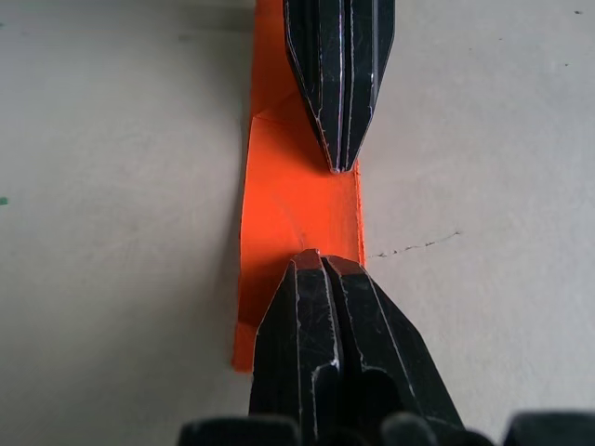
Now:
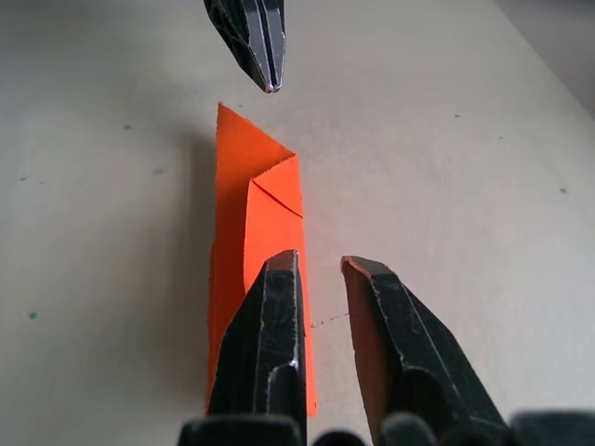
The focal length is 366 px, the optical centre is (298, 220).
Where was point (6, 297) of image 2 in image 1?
out of view
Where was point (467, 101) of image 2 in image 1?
out of view
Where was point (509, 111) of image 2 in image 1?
out of view
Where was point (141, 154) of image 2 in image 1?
[158, 18]
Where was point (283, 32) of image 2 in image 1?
moved
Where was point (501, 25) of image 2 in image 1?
out of view
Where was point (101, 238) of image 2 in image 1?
[98, 119]
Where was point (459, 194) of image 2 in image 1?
[577, 113]
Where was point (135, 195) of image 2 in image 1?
[146, 69]
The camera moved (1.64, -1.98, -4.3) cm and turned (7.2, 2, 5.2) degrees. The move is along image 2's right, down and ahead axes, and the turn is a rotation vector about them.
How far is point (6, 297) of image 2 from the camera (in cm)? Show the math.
Same point in image 1: out of view, so can't triangulate
Depth ≈ 14.0 cm
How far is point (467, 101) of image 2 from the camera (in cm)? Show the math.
Same point in image 1: out of view, so can't triangulate
Depth ≈ 23.3 cm
